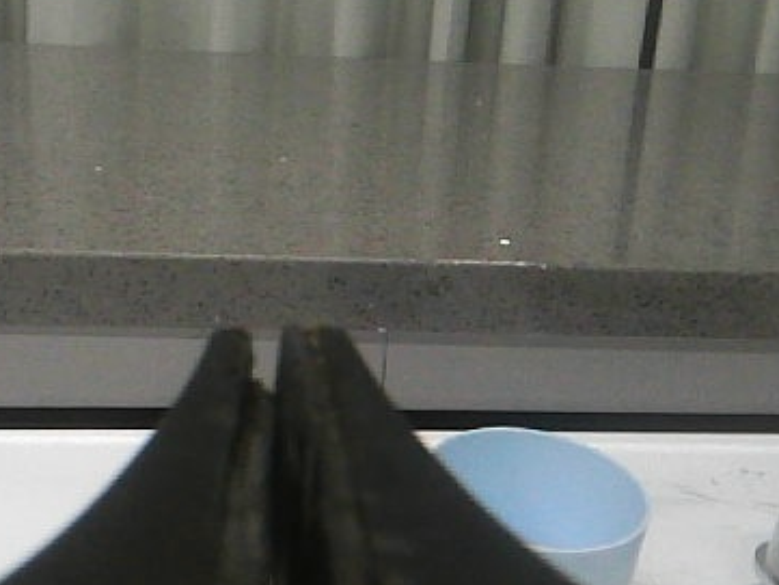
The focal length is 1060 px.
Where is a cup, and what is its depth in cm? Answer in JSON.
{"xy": [553, 491], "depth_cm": 39.9}
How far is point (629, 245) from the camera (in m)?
0.581
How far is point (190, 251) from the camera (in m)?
0.537
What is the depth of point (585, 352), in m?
0.570
